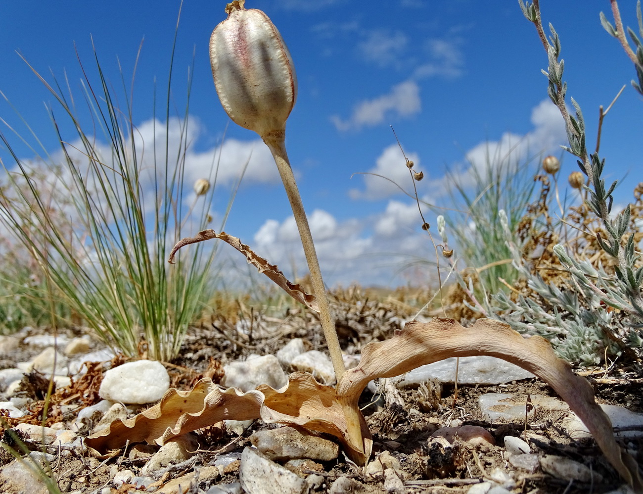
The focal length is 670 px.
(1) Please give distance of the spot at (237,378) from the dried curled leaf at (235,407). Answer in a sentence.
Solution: A string stretched from the spot at (237,378) to the dried curled leaf at (235,407) would measure 8.4 cm.
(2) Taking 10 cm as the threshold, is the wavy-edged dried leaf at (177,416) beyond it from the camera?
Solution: Yes
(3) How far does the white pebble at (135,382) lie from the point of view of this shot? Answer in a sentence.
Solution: Looking through the camera, the white pebble at (135,382) is about 28.9 cm away.
